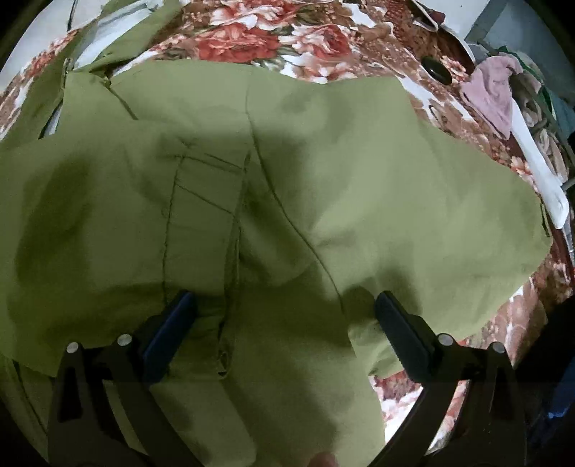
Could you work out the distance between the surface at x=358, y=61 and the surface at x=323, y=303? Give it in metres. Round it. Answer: 0.34 metres.
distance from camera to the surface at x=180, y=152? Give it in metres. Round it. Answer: 0.13 metres.
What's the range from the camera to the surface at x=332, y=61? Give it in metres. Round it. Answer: 0.23 metres.
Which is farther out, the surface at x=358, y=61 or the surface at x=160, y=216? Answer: The surface at x=358, y=61.
